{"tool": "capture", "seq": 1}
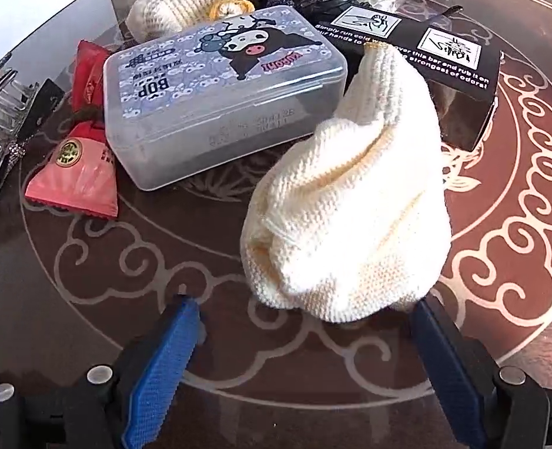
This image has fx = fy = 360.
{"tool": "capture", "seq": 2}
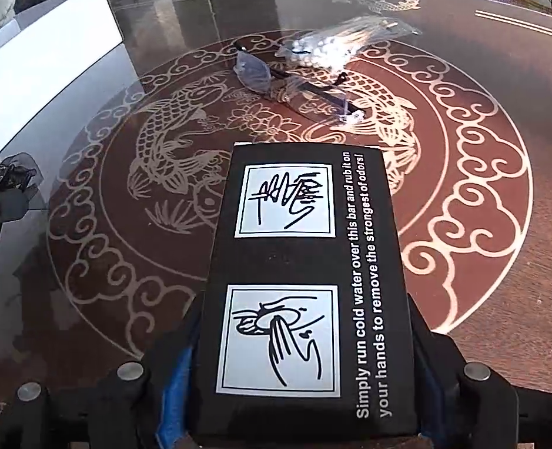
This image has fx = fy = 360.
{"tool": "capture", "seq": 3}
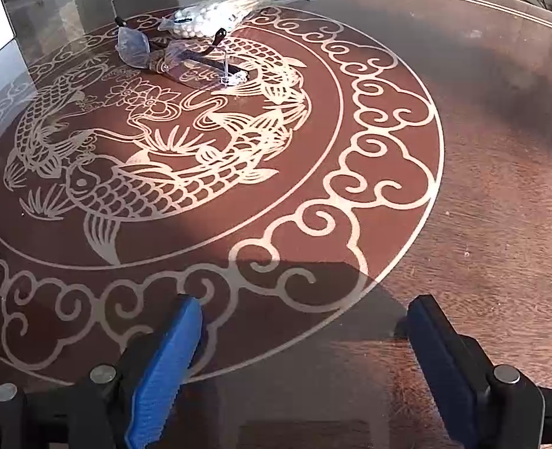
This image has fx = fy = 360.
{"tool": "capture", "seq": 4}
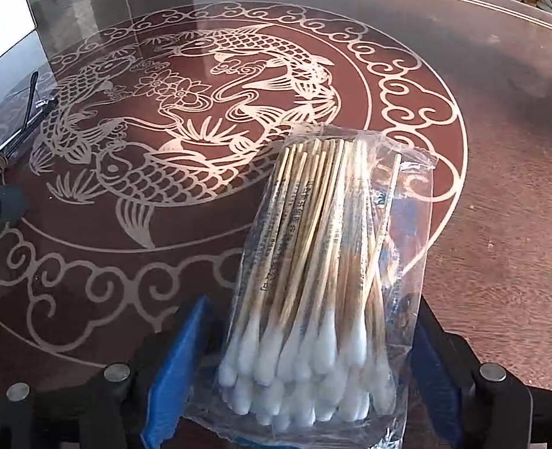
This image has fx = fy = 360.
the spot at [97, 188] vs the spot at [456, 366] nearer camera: spot at [456, 366]
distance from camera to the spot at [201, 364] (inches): 3.9
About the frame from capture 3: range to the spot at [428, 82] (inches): 8.1
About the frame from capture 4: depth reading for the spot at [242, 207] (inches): 6.2
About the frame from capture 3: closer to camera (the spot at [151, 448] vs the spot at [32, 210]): spot at [151, 448]
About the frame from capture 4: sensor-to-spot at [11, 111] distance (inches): 9.1
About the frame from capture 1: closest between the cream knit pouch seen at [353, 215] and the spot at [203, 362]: cream knit pouch seen at [353, 215]
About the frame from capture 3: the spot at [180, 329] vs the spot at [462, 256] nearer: spot at [180, 329]
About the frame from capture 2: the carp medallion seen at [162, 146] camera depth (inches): 10.1
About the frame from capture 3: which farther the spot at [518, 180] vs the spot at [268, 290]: spot at [518, 180]
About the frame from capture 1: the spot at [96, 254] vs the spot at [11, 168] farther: spot at [11, 168]
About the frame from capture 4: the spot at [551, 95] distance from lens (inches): 8.0
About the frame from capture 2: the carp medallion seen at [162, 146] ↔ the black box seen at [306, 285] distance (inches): 7.8
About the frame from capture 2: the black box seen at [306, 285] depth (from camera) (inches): 3.9
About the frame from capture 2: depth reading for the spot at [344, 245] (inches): 4.2
